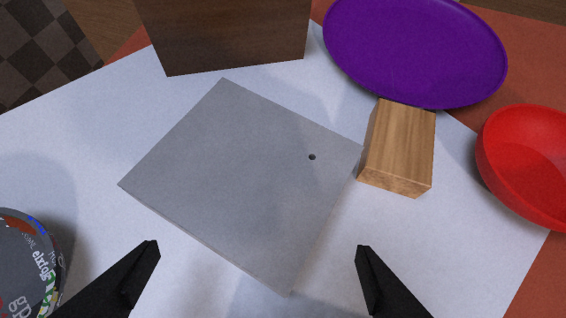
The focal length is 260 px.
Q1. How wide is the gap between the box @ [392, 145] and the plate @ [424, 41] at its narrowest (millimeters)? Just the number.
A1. 11

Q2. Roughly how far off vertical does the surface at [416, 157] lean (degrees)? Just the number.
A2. 90

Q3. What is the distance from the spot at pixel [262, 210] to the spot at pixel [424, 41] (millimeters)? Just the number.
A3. 231

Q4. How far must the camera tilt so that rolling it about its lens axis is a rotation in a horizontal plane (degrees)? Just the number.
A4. 29

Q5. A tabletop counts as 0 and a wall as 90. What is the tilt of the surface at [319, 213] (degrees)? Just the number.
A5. 0

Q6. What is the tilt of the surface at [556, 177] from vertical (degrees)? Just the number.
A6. 90

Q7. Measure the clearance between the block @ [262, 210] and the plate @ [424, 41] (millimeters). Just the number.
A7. 64

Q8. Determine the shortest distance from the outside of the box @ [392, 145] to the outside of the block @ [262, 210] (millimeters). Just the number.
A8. 4

